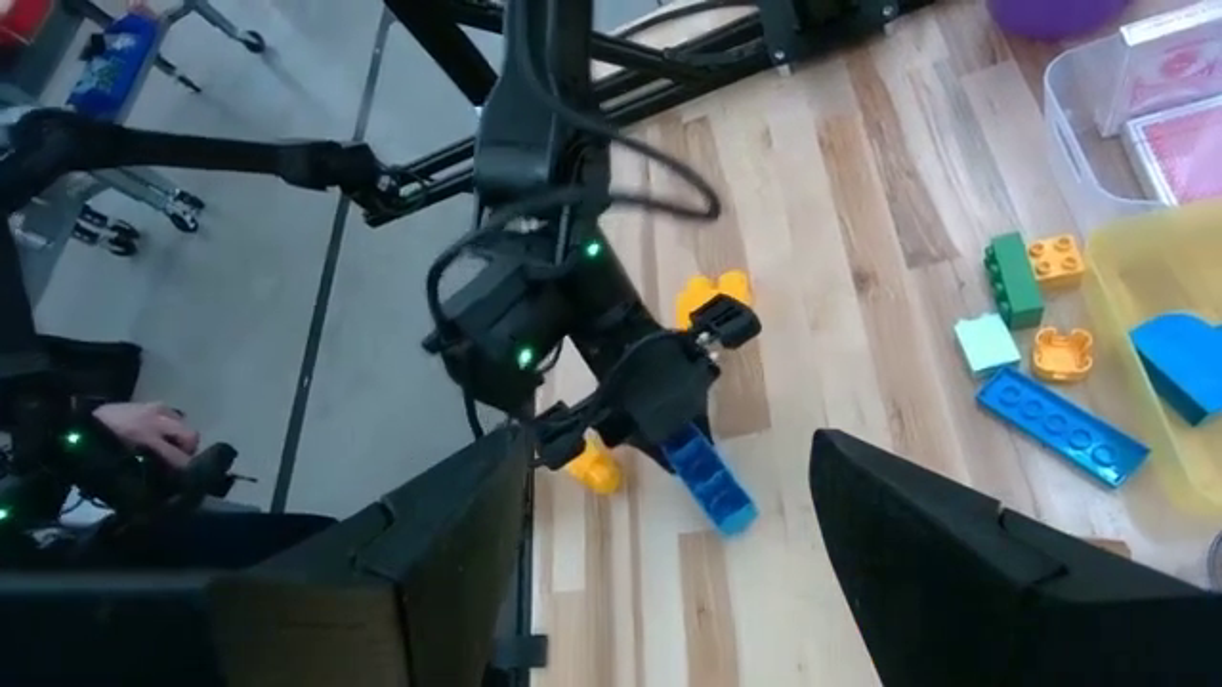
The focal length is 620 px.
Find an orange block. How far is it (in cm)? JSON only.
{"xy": [1058, 266], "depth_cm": 44.7}
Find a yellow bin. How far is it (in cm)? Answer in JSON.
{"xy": [1156, 250], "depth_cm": 41.3}
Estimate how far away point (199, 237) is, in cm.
305.4
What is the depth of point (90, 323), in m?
3.195
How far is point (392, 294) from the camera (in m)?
2.195
